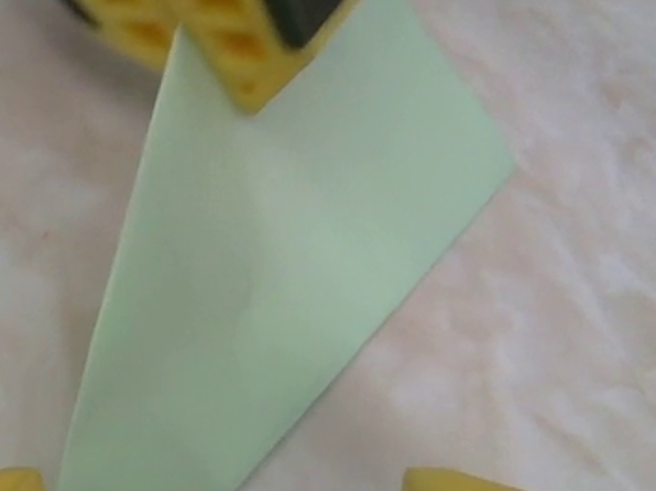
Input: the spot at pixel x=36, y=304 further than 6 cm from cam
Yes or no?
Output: yes
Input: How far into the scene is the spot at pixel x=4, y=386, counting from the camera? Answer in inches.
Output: ~5.3 in
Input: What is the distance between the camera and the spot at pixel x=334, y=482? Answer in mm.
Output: ~156 mm
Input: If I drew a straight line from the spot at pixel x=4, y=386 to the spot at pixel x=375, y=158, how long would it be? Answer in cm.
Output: ~11.1 cm
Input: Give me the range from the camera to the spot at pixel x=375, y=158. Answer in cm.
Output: ~19.9 cm
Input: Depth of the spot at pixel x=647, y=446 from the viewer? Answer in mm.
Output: ~203 mm
